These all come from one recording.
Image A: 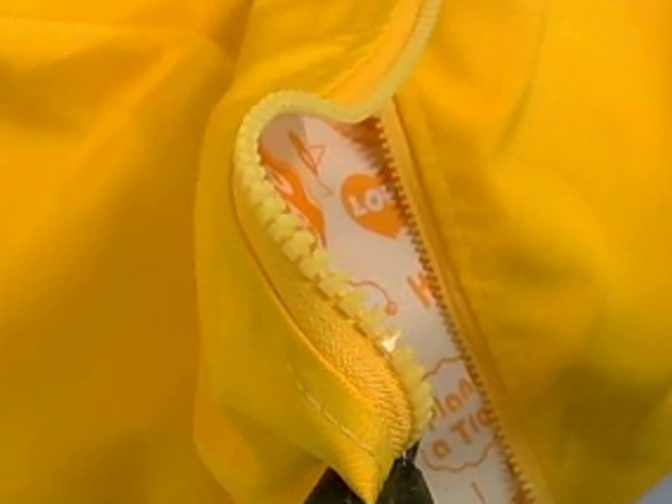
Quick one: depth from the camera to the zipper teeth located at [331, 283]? 134 millimetres
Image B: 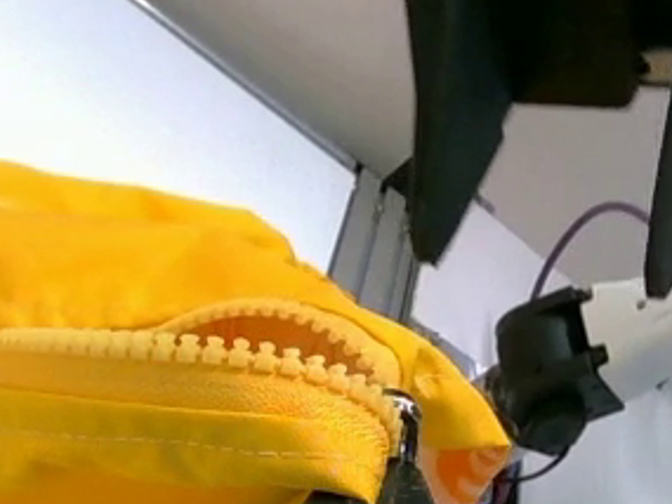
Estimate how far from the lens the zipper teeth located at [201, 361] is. 132 millimetres
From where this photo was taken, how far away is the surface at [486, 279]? 834 millimetres
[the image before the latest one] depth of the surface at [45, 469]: 263 millimetres
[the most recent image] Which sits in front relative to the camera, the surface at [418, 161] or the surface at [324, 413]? the surface at [324, 413]
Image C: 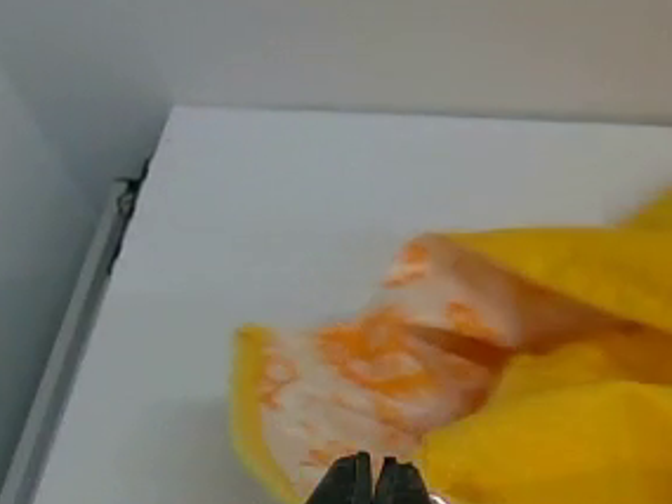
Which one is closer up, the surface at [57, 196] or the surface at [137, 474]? the surface at [137, 474]
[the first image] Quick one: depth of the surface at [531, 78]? 342 millimetres
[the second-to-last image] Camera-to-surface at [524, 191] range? 870 millimetres
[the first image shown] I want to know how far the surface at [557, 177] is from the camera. 342 millimetres
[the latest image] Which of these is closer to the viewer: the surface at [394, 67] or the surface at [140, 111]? the surface at [394, 67]
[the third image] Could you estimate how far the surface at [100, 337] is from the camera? 518 millimetres
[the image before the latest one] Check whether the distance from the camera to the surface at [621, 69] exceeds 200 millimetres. yes
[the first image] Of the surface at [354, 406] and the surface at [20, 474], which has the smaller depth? the surface at [354, 406]
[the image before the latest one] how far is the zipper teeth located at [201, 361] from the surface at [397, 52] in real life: 697 millimetres
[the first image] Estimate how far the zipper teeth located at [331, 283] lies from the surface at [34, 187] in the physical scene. 172 millimetres
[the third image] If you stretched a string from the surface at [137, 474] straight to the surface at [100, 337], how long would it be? 87 millimetres
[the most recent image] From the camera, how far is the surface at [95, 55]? 585 millimetres
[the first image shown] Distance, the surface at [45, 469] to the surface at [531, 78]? 213 millimetres
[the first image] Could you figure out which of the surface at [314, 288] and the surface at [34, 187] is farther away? the surface at [34, 187]
